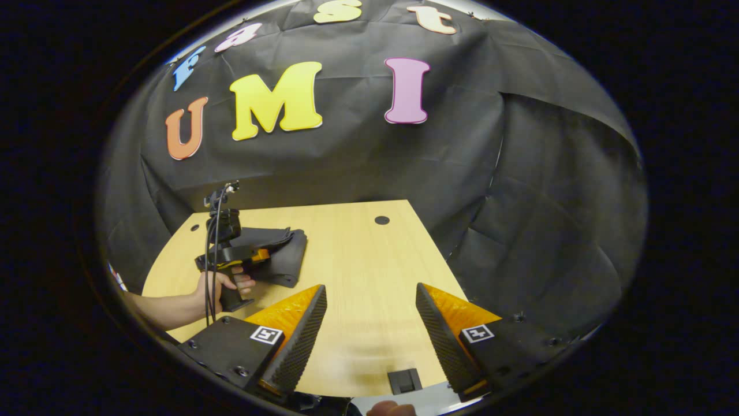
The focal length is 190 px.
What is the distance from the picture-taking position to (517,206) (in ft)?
2.199

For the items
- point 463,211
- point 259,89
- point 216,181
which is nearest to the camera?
point 259,89

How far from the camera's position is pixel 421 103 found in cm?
59.3

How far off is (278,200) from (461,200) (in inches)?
34.26

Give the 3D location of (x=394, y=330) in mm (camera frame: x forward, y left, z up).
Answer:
(343, -52, -306)

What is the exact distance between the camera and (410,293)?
0.438 metres

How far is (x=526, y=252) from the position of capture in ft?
2.058

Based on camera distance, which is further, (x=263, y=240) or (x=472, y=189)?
(x=472, y=189)

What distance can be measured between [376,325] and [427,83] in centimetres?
92.2

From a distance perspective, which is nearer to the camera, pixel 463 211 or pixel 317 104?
pixel 317 104

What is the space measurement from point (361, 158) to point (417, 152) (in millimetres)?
233

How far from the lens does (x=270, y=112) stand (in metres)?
0.542

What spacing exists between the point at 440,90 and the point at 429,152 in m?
0.318

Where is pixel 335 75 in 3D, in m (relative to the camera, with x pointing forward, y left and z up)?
(0.505, 0.135, 0.582)

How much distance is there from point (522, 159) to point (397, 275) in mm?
768

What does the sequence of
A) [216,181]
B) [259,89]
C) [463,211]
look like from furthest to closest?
[463,211] > [216,181] > [259,89]

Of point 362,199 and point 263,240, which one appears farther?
point 362,199

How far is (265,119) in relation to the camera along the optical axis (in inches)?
21.84

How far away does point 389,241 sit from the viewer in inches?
24.47

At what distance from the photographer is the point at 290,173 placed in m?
0.705

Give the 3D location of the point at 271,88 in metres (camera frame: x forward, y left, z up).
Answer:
(0.484, 0.385, 0.543)

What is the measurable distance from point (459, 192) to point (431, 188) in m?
0.151

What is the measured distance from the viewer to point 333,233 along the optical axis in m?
0.656
